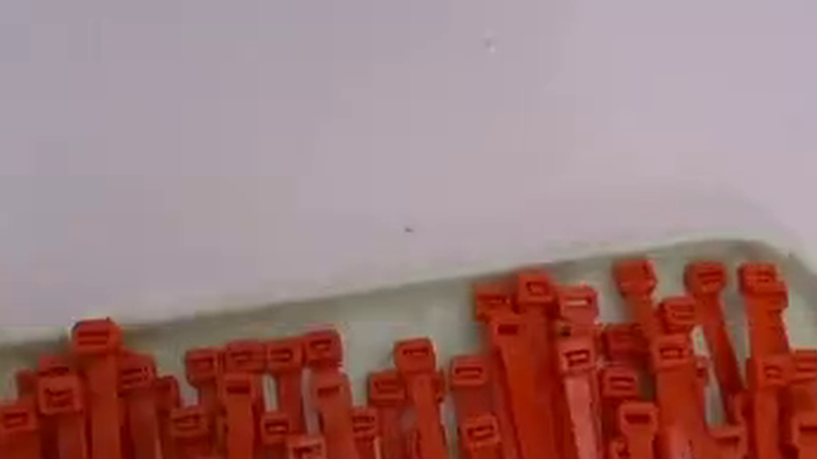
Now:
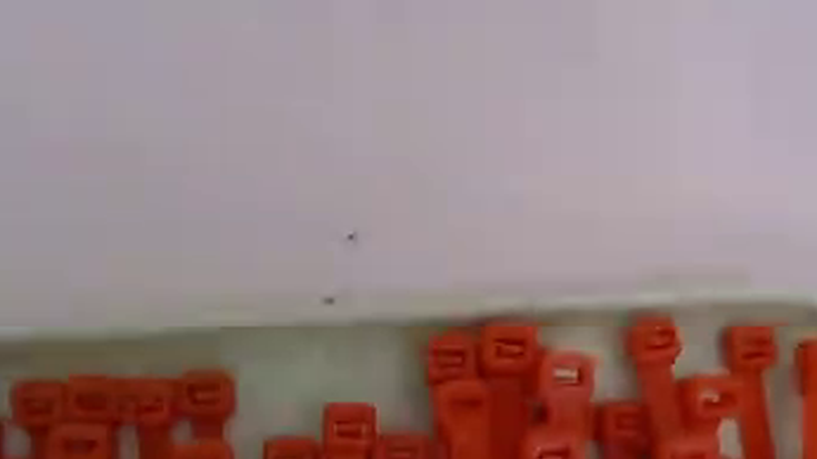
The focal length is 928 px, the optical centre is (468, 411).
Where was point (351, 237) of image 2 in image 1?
[409, 230]
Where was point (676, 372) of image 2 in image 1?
[655, 298]
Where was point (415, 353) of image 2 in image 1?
[468, 301]
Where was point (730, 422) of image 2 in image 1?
[698, 330]
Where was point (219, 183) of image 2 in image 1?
[310, 200]
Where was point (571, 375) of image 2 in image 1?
[582, 302]
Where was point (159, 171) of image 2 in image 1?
[267, 196]
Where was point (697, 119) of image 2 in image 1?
[647, 121]
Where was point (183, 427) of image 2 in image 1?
[308, 371]
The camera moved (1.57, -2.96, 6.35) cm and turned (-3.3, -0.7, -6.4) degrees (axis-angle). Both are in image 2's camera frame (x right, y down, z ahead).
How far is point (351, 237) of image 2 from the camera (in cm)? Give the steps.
Match in image 1: (409, 230)
Lens distortion: small
Without the rotation = (409, 230) rotated by (3.3, 0.7, 6.4) degrees = (443, 169)
Shift in x = 443 - 351 = 92 px
Pixels from centre = 443 - 468 = -25 px
Depth = (focal length * move right - pixels from centre * move ahead) / shift = (928 * 1.57 - (-25) * 6.35) / 92 = (1456.96 - (-158.75)) / 92 = 1615.71 / 92 = 17.6 cm
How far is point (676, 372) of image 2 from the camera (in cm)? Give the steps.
Match in image 1: (655, 298)
Lens distortion: small
Without the rotation = (655, 298) rotated by (3.3, 0.7, 6.4) degrees = (683, 266)
Shift in y = 266 - 372 = -106 px
Pixels from centre = 266 - 411 = -145 px
Depth = (focal length * move down - pixels from centre * move ahead) / shift = (928 * (-2.96) - (-145) * 6.35) / (-106) = (-2746.88 - (-920.75)) / (-106) = -1826.13 / (-106) = 17.2 cm
